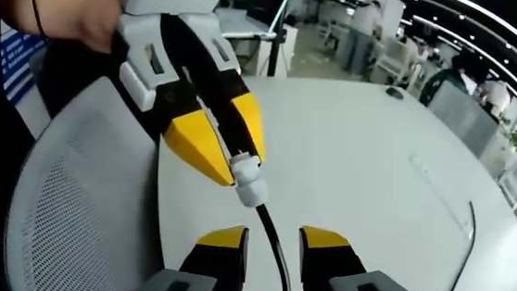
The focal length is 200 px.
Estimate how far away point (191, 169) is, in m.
0.31
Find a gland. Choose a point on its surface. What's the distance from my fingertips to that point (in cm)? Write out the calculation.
Where the fingertips would meet: at (271, 222), depth ~ 12.5 cm
Gland: at (250, 185), depth ~ 11.4 cm
Forward = object depth - fingertip depth = 11.4 - 12.5 = -1.1 cm
Right of the fingertips ~ -1.3 cm
Down from the fingertips ~ -3.0 cm
Distance = sqrt(forward**2 + right**2 + down**2) = sqrt((-1.1)**2 + (-1.3)**2 + (-3.0)**2) = 3.4 cm
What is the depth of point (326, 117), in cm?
51.0
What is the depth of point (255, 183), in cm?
11.5
